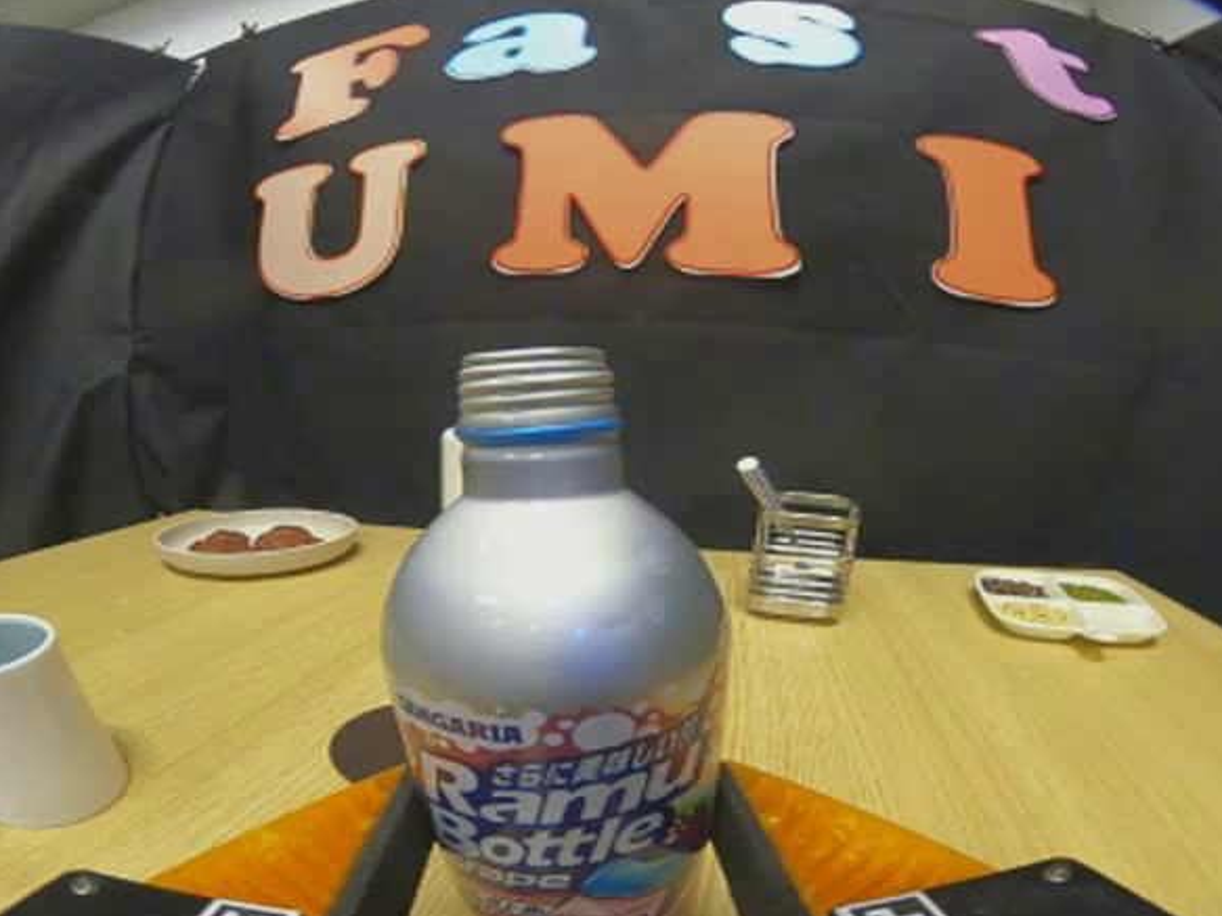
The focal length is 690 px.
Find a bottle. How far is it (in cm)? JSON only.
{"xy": [554, 680], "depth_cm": 10.4}
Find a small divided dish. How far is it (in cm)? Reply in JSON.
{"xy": [1070, 600], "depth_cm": 48.7}
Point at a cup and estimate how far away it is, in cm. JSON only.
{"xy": [3, 722], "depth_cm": 18.8}
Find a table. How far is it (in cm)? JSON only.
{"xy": [1076, 740], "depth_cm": 28.0}
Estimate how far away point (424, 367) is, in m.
0.85
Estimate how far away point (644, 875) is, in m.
0.13
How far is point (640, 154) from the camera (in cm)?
69.8
